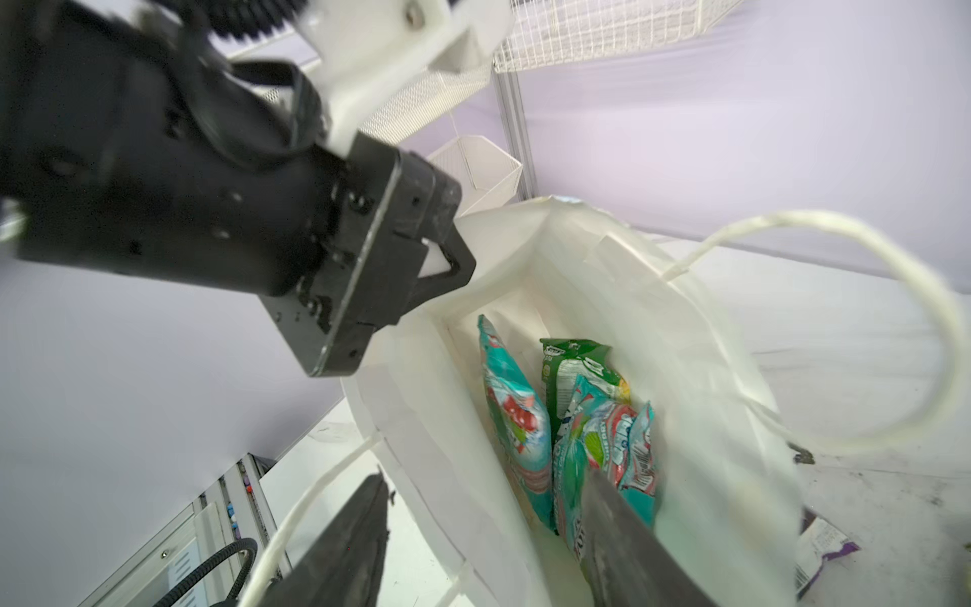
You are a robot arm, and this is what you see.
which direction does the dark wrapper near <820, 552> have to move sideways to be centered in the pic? left
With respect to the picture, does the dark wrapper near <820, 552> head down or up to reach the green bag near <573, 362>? up
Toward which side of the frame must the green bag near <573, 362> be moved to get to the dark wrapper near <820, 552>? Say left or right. right
